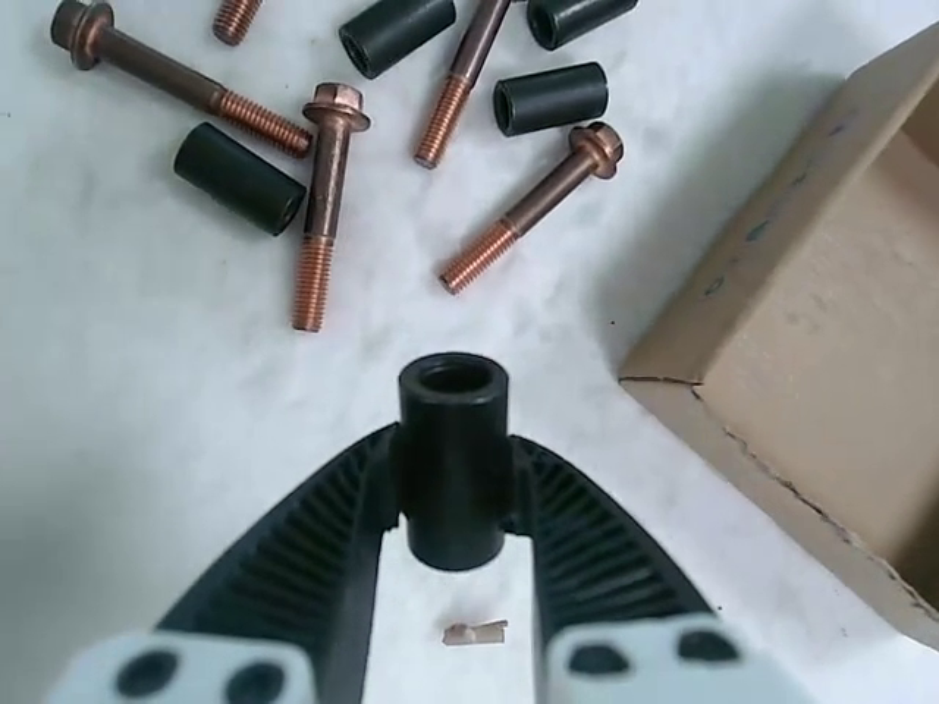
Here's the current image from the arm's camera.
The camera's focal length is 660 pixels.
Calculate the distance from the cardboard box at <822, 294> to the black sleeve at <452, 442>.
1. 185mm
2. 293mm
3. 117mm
1. 185mm
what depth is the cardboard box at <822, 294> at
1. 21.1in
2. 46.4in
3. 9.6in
3. 9.6in
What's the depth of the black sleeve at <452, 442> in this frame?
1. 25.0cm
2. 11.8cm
2. 11.8cm
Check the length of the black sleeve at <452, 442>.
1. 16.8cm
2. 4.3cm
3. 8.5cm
2. 4.3cm
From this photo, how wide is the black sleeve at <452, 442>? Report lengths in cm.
2.3cm
